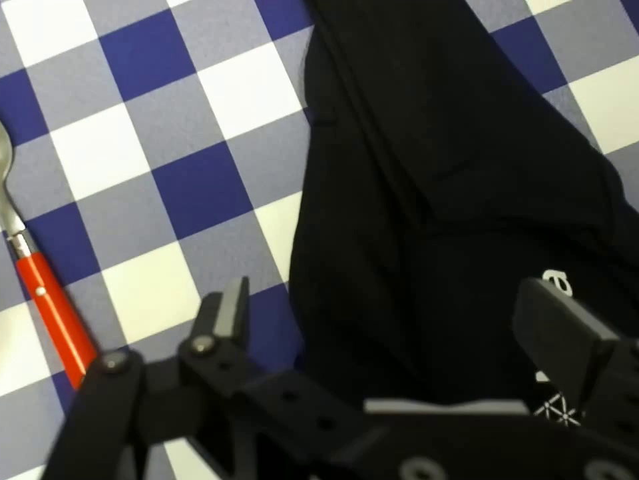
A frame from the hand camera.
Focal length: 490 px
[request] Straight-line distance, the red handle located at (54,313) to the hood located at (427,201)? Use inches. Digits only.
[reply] 7.3
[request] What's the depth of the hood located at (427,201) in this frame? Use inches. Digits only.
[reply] 8.5
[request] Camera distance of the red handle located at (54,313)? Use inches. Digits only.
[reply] 9.2
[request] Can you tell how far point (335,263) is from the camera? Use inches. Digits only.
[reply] 9.3
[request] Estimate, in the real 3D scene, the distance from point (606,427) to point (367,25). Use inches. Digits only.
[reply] 8.1
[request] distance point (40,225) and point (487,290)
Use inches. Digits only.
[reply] 8.8
